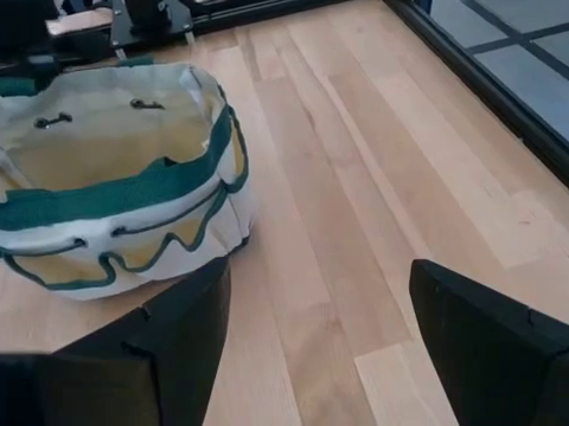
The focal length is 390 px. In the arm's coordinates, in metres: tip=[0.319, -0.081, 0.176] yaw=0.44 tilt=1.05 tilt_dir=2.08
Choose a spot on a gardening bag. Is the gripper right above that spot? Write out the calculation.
Gardening bag: at (89, 188)
Spot straight below the gripper: (338, 418)
Error right in the image ≈ -0.141 m
Error up in the image ≈ 0.103 m
Image right, in the arm's axes = (cos(yaw), sin(yaw)) = (cos(0.44), sin(0.44)) = (0.905, 0.426)
Image up, in the arm's axes = (-sin(yaw), cos(yaw)) = (-0.426, 0.905)
Move = error right * image right + error up * image up = -0.141 * (0.905, 0.426) + 0.103 * (-0.426, 0.905) = (-0.171, 0.033) m
Target = tip + move = (0.319, -0.081) + (-0.171, 0.033) = (0.148, -0.048) m
Length of the move = sqrt((-0.171)^2 + 0.033^2) = 0.174 m
Lined up (within 0.02 m)? 0.174 >= 0.02, so no
